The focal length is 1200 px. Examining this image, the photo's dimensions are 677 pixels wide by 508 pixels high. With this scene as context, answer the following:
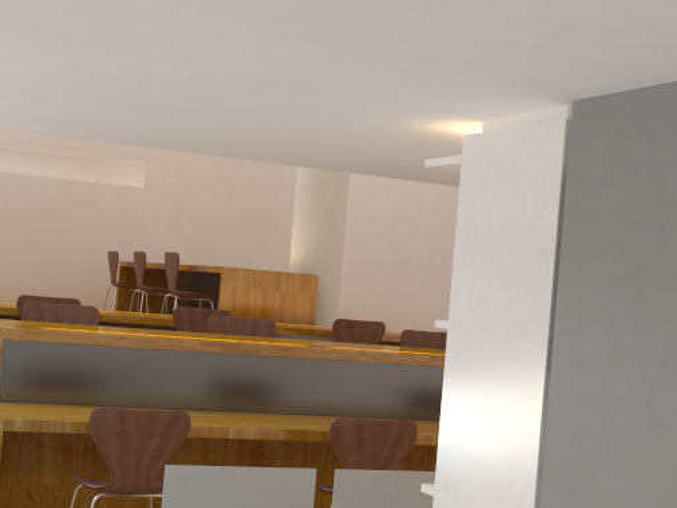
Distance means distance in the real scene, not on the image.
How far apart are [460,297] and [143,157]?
10173 mm

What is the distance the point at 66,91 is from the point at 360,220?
10283 millimetres

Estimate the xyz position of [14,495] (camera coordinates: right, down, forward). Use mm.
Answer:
(-1364, 1015, 4980)

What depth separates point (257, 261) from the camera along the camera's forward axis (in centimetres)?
1271

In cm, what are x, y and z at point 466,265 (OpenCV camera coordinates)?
(25, 2, 232)

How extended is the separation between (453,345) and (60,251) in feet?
32.7

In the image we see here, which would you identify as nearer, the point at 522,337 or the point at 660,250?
the point at 660,250

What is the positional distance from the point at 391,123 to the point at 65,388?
305cm

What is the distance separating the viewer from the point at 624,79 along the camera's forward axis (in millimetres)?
1820

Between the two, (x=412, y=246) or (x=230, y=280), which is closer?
(x=230, y=280)

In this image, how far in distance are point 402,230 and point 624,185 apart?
9857mm

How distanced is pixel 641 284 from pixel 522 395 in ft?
1.19

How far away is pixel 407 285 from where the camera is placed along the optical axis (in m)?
11.5

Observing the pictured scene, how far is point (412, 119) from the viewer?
7.90 ft

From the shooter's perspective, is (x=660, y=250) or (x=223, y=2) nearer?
(x=223, y=2)

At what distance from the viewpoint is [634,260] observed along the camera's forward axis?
6.08 ft

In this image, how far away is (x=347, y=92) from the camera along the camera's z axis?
214 cm

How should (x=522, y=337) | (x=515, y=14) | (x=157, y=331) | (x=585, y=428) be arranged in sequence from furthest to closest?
(x=157, y=331) > (x=522, y=337) > (x=585, y=428) > (x=515, y=14)

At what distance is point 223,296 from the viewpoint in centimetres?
872

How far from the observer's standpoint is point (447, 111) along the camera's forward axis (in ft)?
7.43

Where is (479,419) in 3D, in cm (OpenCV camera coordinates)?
(26, 31, 223)

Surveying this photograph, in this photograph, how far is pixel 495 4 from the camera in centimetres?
143

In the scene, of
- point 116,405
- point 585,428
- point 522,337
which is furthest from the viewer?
point 116,405
